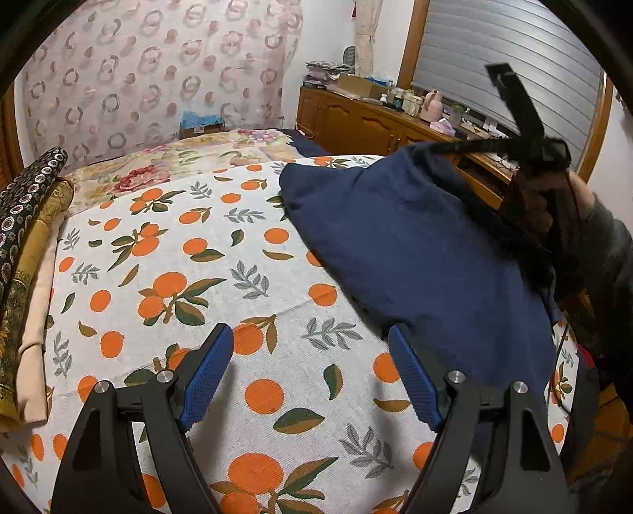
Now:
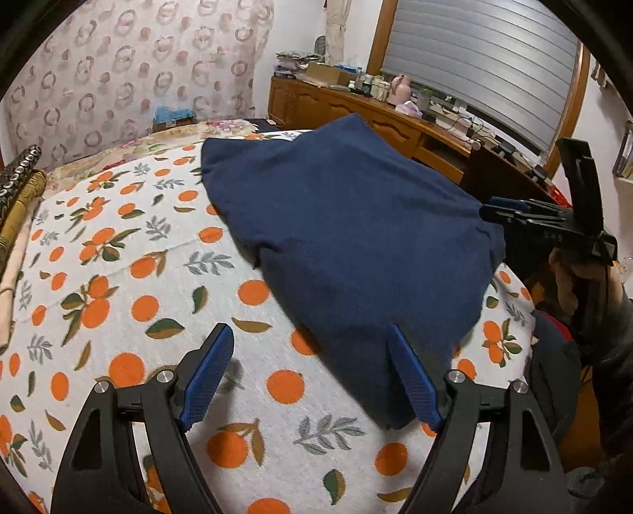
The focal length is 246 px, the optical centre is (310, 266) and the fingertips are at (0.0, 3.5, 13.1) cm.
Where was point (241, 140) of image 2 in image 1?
[317, 167]
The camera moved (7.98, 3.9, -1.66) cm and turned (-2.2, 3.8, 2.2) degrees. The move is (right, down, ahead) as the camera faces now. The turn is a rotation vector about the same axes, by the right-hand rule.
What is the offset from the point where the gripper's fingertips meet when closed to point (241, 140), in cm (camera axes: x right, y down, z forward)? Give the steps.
Same point in image 1: (317, 167)
Lens distortion: too large to triangulate
Estimated depth ≈ 26.5 cm
Right of the camera ≈ -8.4 cm
Down from the camera ≈ -15.5 cm
From the fingertips = (right, down, depth) − fingertips = (-8.4, -15.5, 26.5) − (0.0, 3.5, 13.1) = (-8.4, -19.0, 13.4) cm
If I closed now, would that point be between the fingertips? no
